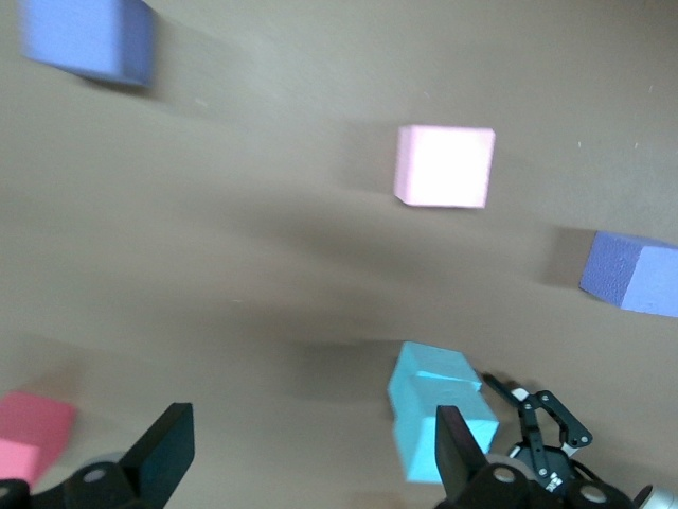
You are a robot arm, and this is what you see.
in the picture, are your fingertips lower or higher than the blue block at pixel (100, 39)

lower

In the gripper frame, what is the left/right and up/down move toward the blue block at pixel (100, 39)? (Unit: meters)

0.152 m to the left; 0.199 m up

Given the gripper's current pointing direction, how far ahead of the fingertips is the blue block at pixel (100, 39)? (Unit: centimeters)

12.6 cm

